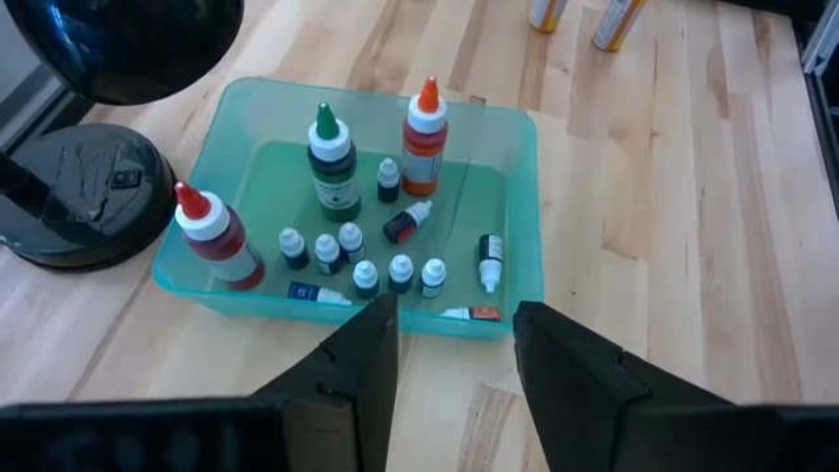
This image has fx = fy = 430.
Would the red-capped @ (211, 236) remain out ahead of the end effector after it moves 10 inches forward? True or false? false
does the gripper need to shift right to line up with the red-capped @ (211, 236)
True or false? false
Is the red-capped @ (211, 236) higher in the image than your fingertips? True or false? true
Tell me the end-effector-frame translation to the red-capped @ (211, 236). 5.5 inches left, then 1.2 inches down, then 5.7 inches forward
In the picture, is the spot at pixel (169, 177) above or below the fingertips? above
